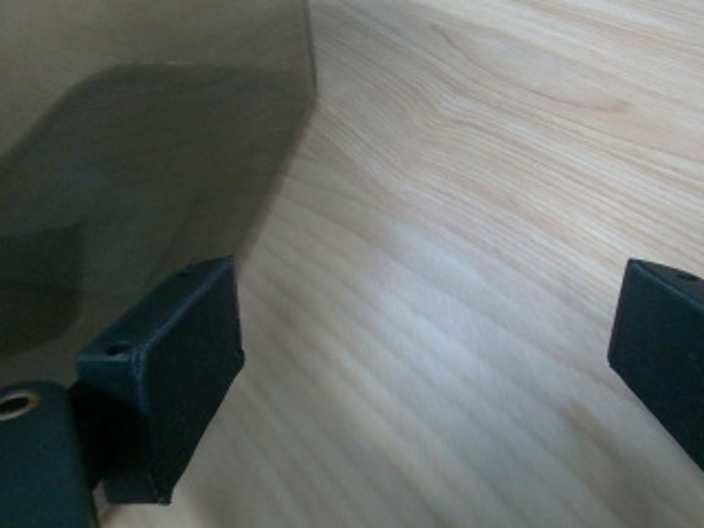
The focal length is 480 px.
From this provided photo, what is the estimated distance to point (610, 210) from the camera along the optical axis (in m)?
0.145

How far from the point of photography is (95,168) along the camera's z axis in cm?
19.6

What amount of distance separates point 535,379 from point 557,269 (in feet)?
0.116

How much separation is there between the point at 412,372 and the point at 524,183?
77mm

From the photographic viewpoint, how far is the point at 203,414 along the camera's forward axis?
3.15 inches

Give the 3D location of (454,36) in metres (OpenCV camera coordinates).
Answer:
(0.047, -0.104, 0.215)

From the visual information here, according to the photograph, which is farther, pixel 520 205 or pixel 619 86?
pixel 619 86

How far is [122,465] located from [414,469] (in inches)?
2.61

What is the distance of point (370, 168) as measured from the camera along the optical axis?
0.563 feet

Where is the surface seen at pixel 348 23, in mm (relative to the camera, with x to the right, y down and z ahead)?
(-1, -118, 234)

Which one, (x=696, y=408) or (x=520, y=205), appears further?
(x=520, y=205)

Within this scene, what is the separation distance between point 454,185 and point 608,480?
0.320ft

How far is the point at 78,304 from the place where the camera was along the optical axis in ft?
0.508

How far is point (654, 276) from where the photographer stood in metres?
0.076

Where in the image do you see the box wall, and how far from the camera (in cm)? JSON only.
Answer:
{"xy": [78, 188], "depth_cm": 19.0}

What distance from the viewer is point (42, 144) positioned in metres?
0.211

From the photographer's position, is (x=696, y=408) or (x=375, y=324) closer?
(x=696, y=408)

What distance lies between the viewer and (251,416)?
12.4cm
